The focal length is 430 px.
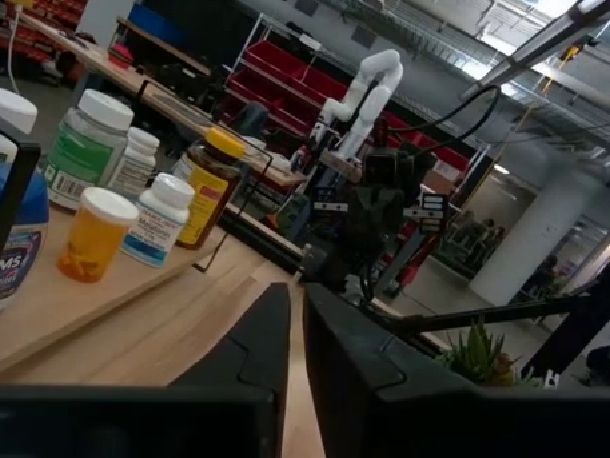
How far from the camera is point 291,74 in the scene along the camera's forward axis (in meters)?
4.507

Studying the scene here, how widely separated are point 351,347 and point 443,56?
202.97 inches

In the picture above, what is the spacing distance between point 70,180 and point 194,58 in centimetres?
458.5

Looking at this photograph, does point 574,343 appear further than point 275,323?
Yes

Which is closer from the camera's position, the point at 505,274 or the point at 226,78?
the point at 226,78

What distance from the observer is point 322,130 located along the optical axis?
2.593m

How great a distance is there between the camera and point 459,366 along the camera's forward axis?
0.677 meters

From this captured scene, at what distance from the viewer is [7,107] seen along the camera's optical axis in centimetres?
29.8

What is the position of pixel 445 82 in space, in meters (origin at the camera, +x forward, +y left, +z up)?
(4.766, -1.479, 1.565)

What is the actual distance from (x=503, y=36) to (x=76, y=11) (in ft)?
13.444

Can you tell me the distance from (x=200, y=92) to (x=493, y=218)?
3453 mm

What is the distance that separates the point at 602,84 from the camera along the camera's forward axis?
165.59 inches

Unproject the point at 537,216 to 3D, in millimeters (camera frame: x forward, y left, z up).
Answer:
(4844, -2459, 128)

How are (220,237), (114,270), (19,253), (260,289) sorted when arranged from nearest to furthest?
(19,253) → (114,270) → (260,289) → (220,237)

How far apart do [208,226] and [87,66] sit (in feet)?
7.351

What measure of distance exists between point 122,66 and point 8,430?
2.991 m

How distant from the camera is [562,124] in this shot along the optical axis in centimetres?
469.9

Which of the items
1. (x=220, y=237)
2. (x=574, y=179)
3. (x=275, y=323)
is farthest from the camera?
(x=574, y=179)

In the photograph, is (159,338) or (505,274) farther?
(505,274)

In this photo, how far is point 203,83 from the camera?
3001mm

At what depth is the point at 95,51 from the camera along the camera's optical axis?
2.522m

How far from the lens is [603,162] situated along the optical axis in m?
4.751

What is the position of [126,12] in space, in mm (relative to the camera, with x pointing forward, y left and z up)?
(4430, 1904, 2306)
